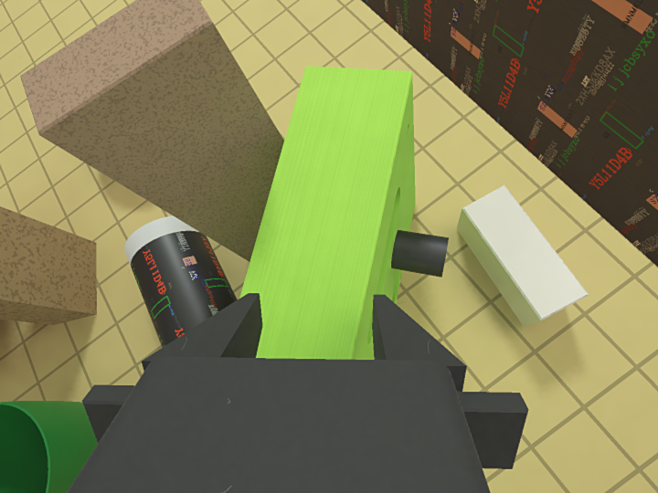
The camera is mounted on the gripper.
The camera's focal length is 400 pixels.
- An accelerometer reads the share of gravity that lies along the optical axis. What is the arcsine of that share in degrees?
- approximately 70°
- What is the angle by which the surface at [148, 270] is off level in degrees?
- approximately 14°
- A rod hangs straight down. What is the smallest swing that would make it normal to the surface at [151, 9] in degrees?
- approximately 0°
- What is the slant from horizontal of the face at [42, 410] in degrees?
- approximately 87°
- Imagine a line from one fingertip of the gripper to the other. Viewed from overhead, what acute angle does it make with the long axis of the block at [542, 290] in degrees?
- approximately 62°
